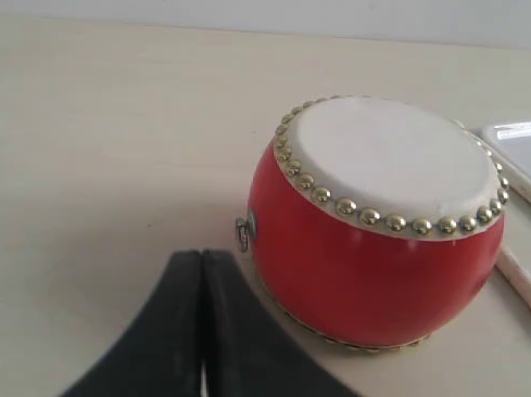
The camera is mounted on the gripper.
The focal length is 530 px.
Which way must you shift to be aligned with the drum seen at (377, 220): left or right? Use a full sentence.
Measured against the claw, the drum seen at (377, 220) lies right.
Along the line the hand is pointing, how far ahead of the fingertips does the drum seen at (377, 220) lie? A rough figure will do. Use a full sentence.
Projected onto the approach axis, the distance from the fingertips to the drum seen at (377, 220) comes to 11 centimetres.
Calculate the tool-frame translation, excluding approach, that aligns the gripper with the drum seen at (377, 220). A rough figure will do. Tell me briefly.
Shift 8 centimetres right and 4 centimetres down.
